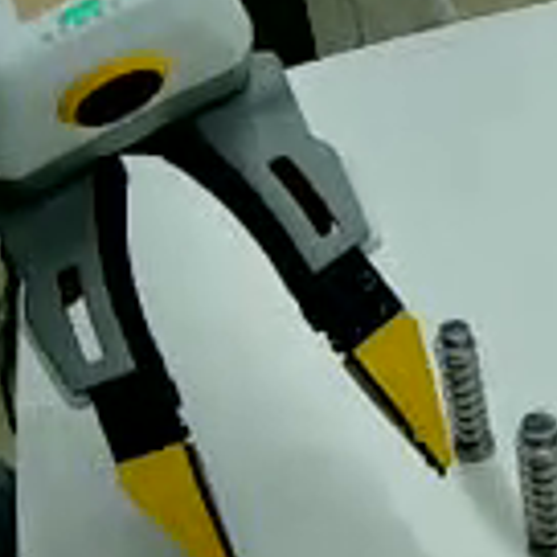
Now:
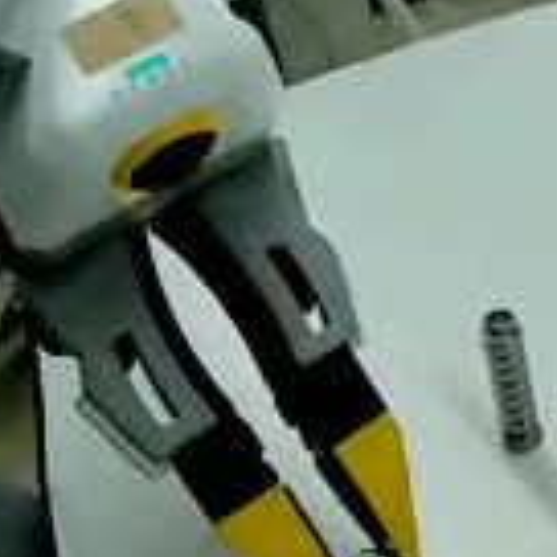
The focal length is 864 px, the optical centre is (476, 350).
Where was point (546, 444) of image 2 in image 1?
[496, 455]
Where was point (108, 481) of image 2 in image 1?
[74, 454]
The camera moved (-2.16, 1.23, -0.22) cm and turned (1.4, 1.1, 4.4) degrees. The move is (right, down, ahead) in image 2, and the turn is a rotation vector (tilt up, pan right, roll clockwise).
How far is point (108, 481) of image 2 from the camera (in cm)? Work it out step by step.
Match in image 1: (74, 454)
Lens distortion: too large to triangulate
Estimated depth ≈ 37.4 cm
